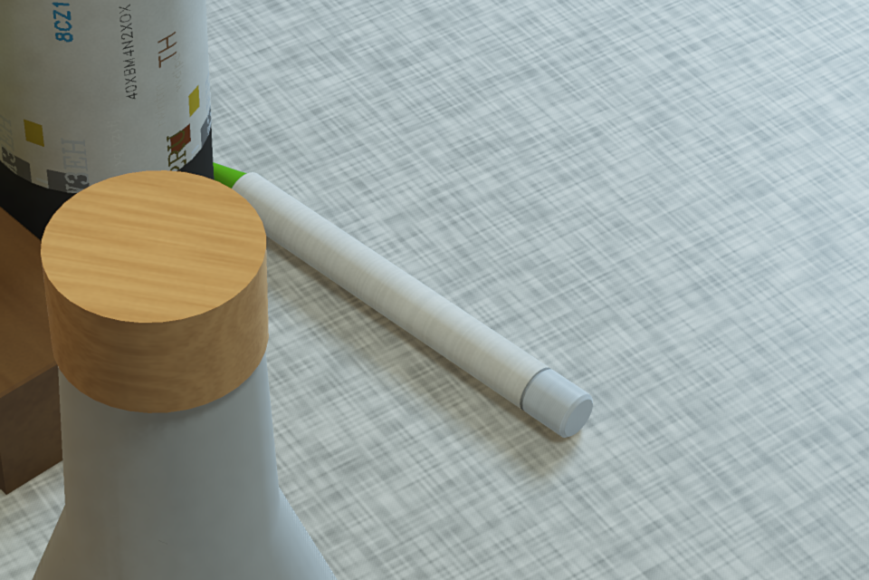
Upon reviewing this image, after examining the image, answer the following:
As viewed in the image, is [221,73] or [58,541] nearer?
[58,541]

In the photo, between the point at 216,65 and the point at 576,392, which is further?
the point at 216,65

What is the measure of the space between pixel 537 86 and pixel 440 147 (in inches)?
1.65

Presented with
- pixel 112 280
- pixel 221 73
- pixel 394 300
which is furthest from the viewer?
pixel 221 73

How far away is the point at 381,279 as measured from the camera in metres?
0.622

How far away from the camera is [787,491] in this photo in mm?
588

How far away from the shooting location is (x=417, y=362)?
24.32 inches

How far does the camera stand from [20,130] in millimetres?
594

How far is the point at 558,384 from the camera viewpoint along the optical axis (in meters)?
0.595

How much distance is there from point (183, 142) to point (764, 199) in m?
0.174

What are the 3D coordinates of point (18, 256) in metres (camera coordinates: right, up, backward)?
(-0.107, 0.009, -0.592)

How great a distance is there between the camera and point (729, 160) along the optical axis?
2.236 ft

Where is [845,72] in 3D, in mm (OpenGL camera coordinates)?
(127, 67, -714)

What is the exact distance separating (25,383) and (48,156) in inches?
2.64

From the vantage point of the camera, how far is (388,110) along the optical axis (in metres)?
0.694

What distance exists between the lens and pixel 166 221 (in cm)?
31.2

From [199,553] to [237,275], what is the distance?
1.88 inches
